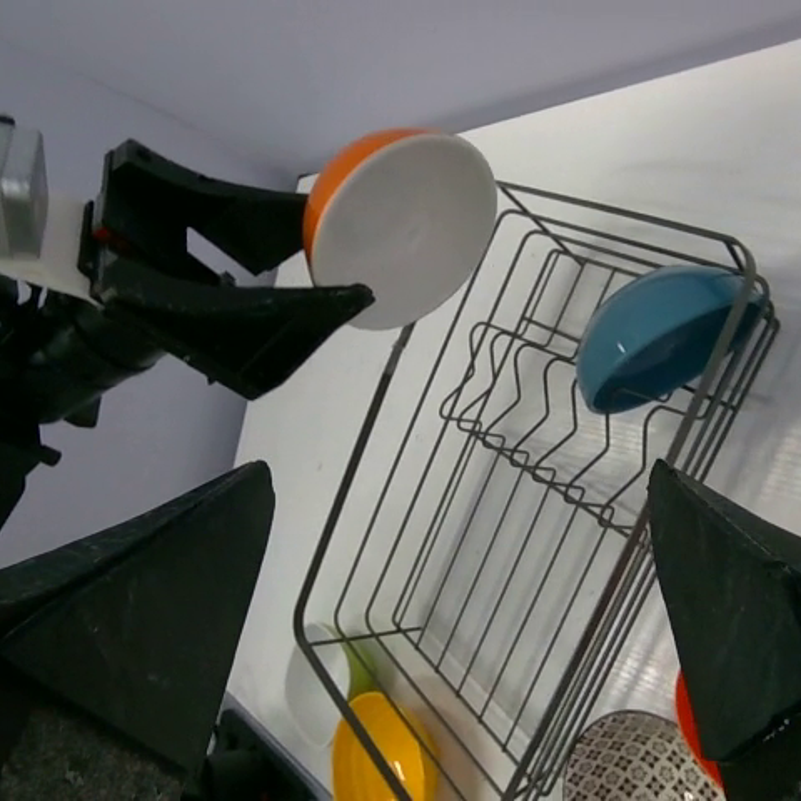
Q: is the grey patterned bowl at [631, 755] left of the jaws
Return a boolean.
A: False
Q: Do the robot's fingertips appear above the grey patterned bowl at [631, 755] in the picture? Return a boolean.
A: True
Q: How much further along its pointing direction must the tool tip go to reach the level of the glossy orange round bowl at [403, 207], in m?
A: Around 0.205 meters
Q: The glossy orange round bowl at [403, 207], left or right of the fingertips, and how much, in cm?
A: 3.6 centimeters left
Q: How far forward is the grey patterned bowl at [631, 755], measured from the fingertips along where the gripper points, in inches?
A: Around 0.2 inches
